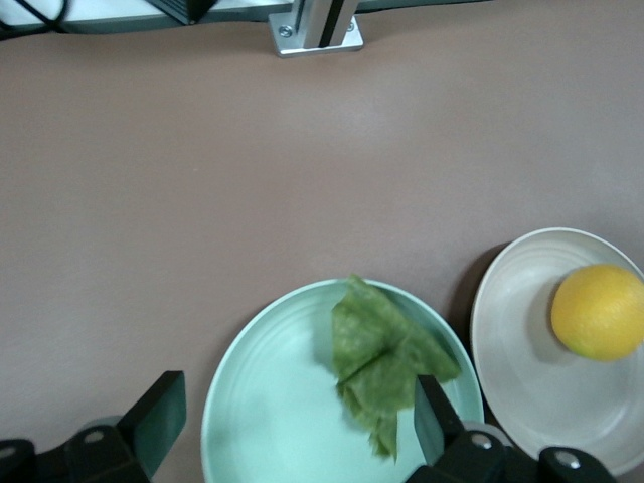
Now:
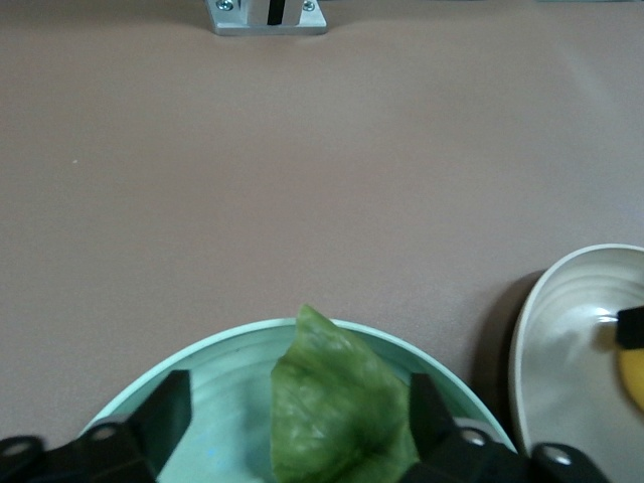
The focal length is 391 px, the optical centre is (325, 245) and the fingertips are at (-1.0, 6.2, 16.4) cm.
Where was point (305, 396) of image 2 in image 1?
[350, 323]
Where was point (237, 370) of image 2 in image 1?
[307, 307]
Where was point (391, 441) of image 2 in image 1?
[396, 347]
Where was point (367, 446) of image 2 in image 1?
[382, 349]
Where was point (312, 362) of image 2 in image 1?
[355, 305]
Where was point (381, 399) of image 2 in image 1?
[392, 325]
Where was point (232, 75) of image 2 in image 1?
[294, 94]
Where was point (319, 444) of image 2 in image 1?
[357, 348]
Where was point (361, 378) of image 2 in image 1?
[381, 314]
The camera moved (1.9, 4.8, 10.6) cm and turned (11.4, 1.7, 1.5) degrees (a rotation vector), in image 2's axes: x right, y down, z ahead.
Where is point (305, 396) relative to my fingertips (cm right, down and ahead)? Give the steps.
In image 1: (350, 323)
Lens distortion: small
Without the rotation = (350, 323) rotated by (-11.4, -1.7, -1.5) degrees = (343, 408)
Parallax in x = 343 - 305 = 38 px
Pixels from centre = 343 - 325 = 18 px
Depth = (focal length · move right - pixels from centre · move ahead) / parallax = (391 · 1.9 - 18 · 10.6) / 38 = (742.9 - 190.8) / 38 = 552.1 / 38 = 14.5 cm
Right of the camera = (x - centre x) · depth / focal length = (305 - 325) · 14.5 / 391 = -0.7 cm
Down from the camera = (y - centre y) · depth / focal length = (396 - 245) · 14.5 / 391 = 5.6 cm
Offset = (right, down, depth) - fingertips = (-0.7, 5.6, 14.5) - (-1.0, 6.2, 16.4) = (0.3, -0.6, -1.9) cm
Would closing now pinch that exact spot? yes
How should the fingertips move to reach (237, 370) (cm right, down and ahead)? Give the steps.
In image 1: (307, 307)
Lens distortion: small
Without the rotation = (307, 307) rotated by (-11.4, -1.7, -1.5) degrees = (297, 391)
Parallax in x = 297 - 237 = 60 px
Pixels from centre = 297 - 325 = -28 px
Depth = (focal length · move right - pixels from centre · move ahead) / parallax = (391 · 1.9 - (-28) · 10.6) / 60 = (742.9 - (-296.8)) / 60 = 1039.7 / 60 = 17.3 cm
Right of the camera = (x - centre x) · depth / focal length = (237 - 325) · 17.3 / 391 = -3.9 cm
Down from the camera = (y - centre y) · depth / focal length = (370 - 245) · 17.3 / 391 = 5.5 cm
Offset = (right, down, depth) - fingertips = (-3.9, 5.5, 17.3) - (-1.0, 6.2, 16.4) = (-2.9, -0.7, 0.9) cm
Would closing now pinch that exact spot? maybe
